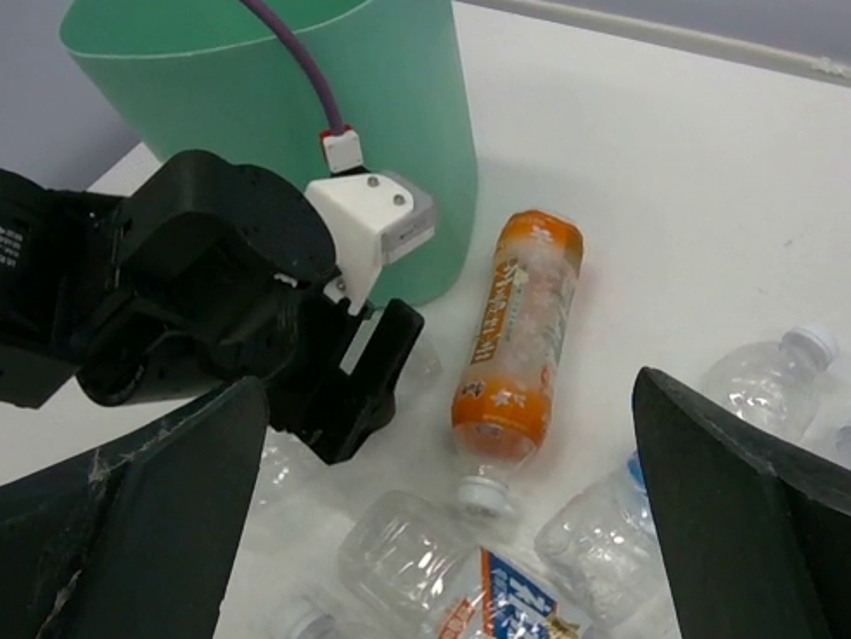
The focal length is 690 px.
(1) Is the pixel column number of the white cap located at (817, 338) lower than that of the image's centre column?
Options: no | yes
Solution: no
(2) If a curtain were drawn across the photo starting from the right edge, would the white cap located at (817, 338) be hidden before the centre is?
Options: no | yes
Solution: yes
